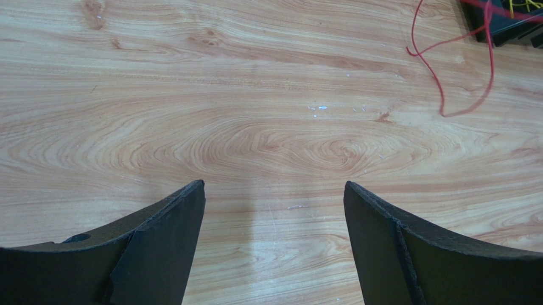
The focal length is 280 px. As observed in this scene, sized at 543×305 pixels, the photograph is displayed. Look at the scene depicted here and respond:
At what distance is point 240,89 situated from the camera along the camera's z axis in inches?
9.70

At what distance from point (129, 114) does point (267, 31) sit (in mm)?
153

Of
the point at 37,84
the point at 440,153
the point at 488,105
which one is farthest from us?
the point at 488,105

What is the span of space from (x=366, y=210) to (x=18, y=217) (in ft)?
0.678

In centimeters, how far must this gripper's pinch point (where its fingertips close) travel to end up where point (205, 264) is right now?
9.5

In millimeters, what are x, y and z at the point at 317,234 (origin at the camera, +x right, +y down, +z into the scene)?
(36, 68, 238)

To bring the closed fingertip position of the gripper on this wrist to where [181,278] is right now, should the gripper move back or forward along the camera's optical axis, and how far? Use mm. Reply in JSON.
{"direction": "back", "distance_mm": 37}

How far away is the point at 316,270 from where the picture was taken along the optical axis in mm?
229

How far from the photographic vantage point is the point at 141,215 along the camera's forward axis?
94 millimetres

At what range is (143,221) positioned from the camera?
0.290 feet

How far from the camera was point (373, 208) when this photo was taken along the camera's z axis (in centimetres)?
10.4

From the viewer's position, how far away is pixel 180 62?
23.3cm

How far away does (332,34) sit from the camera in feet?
0.991

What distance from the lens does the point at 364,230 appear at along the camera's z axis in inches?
4.52

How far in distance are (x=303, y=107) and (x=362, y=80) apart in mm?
84

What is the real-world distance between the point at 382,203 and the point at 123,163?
17.8 cm

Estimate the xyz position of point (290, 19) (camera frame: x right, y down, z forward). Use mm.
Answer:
(16, -142, 286)

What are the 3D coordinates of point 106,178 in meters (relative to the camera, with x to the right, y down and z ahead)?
(-0.119, 0.017, 0.193)

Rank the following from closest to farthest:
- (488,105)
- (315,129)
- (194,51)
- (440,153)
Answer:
(194,51)
(315,129)
(440,153)
(488,105)

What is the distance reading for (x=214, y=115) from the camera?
232 millimetres

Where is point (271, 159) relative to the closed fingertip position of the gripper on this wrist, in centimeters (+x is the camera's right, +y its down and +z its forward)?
(-0.3, -1.5, 9.1)

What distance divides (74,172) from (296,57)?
21.4cm

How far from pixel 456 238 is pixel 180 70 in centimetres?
22.4

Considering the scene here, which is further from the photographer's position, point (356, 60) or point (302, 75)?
point (356, 60)

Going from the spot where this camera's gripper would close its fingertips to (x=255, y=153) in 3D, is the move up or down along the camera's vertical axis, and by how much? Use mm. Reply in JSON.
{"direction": "up", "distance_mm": 21}

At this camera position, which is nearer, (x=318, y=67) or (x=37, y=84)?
(x=37, y=84)

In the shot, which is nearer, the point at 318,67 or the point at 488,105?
the point at 318,67
